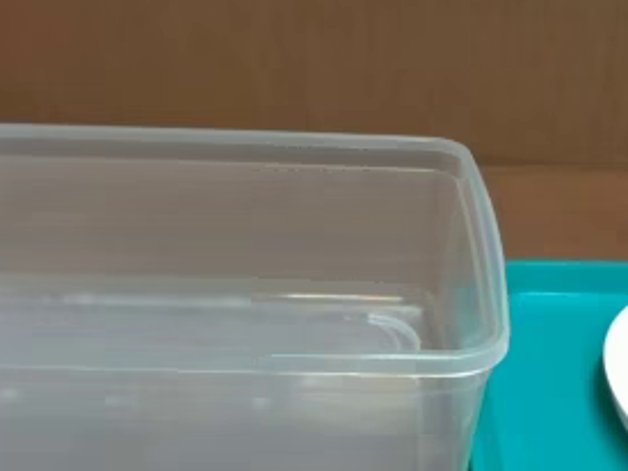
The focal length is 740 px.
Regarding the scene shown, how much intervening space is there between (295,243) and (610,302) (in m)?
0.186

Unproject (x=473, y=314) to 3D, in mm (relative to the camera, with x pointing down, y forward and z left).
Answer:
(29, 264, -58)

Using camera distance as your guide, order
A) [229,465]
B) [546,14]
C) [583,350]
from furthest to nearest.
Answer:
[546,14], [583,350], [229,465]

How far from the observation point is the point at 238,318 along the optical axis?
416 millimetres

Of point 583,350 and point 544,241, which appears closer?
point 583,350

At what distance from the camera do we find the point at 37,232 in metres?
0.420

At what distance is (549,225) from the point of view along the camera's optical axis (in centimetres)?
50.9

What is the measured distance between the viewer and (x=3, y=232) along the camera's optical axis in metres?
0.421

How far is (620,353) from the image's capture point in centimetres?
34.9

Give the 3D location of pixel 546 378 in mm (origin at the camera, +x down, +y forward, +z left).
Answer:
(72, 361, -118)

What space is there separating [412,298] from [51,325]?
19.6cm

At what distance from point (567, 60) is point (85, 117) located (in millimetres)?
385

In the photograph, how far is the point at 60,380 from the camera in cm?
24.3

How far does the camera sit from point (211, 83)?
0.599 metres

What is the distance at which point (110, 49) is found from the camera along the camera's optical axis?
594 mm

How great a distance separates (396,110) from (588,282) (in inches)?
9.02

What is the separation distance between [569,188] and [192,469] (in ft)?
1.311

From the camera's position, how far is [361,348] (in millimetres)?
387

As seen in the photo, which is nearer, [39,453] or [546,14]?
[39,453]

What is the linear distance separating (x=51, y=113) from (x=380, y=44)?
0.885ft

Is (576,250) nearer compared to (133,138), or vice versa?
(133,138)

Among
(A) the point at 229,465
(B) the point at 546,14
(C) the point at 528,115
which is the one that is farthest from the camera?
(C) the point at 528,115

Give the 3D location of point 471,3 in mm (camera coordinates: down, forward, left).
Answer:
(-172, 548, -118)
